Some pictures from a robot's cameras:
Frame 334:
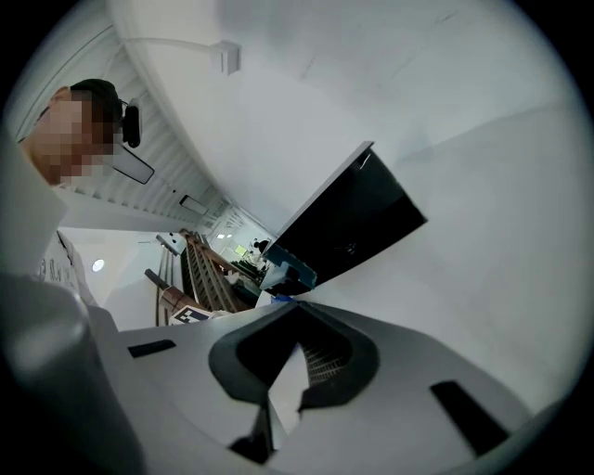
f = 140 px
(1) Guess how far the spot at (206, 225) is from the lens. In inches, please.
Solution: 157 inches
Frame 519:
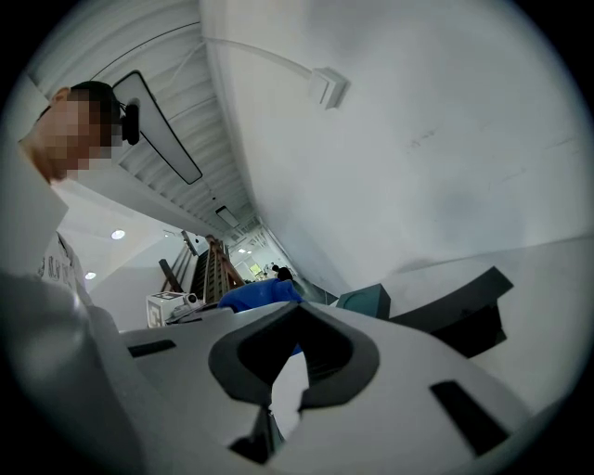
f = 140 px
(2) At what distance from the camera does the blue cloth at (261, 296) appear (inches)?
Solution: 7 inches
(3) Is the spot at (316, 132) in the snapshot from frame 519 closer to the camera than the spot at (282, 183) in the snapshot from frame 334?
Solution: Yes
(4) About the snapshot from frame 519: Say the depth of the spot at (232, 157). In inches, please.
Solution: 69 inches
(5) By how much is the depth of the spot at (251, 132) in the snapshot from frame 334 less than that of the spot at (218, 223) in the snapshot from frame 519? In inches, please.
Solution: 105 inches
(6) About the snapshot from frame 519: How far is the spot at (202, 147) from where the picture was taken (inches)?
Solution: 51 inches
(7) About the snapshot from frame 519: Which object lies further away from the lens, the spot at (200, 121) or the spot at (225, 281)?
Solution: The spot at (225, 281)
